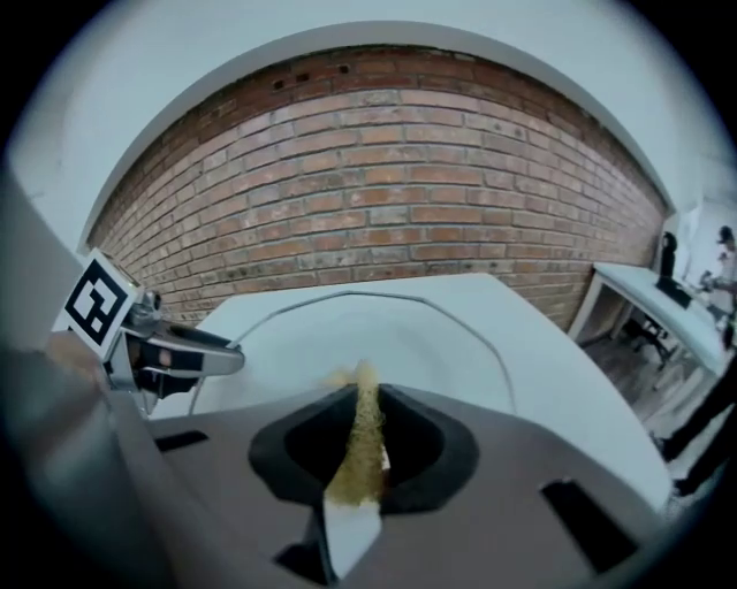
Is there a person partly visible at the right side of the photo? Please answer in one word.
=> Yes
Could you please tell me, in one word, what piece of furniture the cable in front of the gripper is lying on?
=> Table
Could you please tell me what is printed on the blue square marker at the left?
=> The marker is black and white, with a blocky pattern.
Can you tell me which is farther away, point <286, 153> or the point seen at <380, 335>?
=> Point <286, 153>
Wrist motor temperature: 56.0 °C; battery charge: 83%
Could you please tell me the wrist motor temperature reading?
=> The wrist motor temperature is 56.0 °C.
